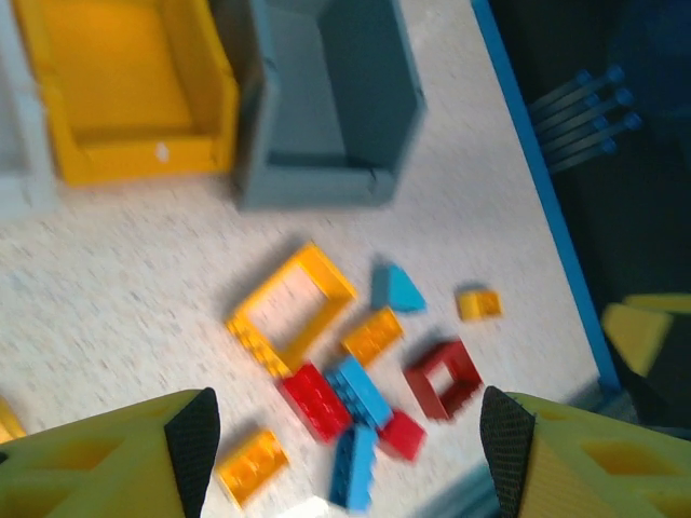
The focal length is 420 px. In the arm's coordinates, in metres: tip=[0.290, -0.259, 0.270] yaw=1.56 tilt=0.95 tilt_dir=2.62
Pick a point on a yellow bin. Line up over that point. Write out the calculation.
Yellow bin: at (135, 78)
Where the gripper would land: (148, 399)
Offset right in the image ≈ -0.049 m
Offset up in the image ≈ 0.252 m
Image right, in the arm's axes = (cos(yaw), sin(yaw)) = (cos(1.56), sin(1.56)) = (0.011, 1.000)
Image up, in the arm's axes = (-sin(yaw), cos(yaw)) = (-1.000, 0.011)
Move = offset right × image right + offset up × image up = -0.049 × (0.011, 1.000) + 0.252 × (-1.000, 0.011) = (-0.253, -0.046) m
Goal = tip + move = (0.290, -0.259) + (-0.253, -0.046) = (0.037, -0.305) m
Length of the move = √((-0.253)² + (-0.046)²) = 0.257 m
Already lined up (within 0.02 m)? 0.257 ≥ 0.02, so no
